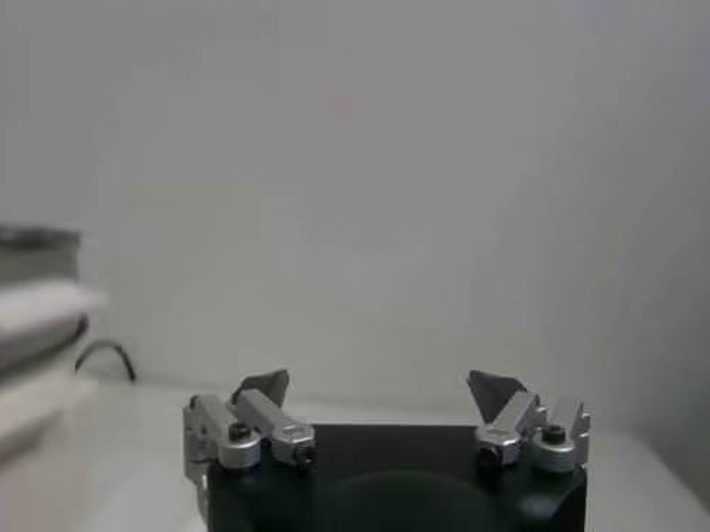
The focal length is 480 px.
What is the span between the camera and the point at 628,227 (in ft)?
1.74

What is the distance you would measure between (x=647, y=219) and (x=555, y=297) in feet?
0.42

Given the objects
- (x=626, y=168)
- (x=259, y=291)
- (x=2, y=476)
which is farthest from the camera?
(x=259, y=291)

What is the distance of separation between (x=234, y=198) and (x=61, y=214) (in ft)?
0.81

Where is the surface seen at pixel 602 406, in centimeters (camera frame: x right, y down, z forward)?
(29.3, 16.7, 56.2)

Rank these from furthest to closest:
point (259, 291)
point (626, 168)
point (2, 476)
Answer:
1. point (259, 291)
2. point (626, 168)
3. point (2, 476)

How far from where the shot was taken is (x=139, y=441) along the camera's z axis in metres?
0.49

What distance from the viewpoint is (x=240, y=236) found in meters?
0.60

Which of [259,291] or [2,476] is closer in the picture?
[2,476]

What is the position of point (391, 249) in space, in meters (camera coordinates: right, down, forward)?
(0.043, -0.020, 0.572)

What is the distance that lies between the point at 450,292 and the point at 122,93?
47.5 cm

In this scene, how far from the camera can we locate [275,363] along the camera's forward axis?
2.019ft

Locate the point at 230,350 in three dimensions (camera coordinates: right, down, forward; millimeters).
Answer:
(-162, 110, 623)

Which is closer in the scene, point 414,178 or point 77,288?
point 77,288

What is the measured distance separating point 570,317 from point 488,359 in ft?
0.35

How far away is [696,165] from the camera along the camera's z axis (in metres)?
0.51

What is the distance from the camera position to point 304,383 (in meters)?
0.61

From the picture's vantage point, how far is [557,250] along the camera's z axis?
1.784ft

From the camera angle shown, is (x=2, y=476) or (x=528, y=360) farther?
(x=528, y=360)

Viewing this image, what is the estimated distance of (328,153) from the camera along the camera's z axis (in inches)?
22.33

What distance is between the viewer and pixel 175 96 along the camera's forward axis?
0.59 meters

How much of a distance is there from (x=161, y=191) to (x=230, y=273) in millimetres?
137

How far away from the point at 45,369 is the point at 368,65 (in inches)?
17.09
